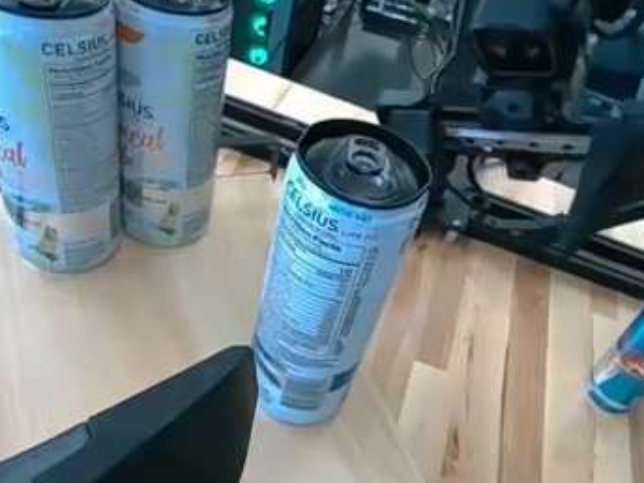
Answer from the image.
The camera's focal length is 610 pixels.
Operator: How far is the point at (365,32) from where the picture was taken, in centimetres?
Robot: Approximately 279.0 centimetres
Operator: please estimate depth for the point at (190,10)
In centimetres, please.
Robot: Approximately 30.1 centimetres
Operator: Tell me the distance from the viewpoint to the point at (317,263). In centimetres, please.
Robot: Approximately 24.3 centimetres
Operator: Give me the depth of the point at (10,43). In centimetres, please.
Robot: Approximately 27.3 centimetres
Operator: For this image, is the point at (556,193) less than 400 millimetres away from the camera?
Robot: No
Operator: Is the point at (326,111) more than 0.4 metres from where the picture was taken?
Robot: Yes
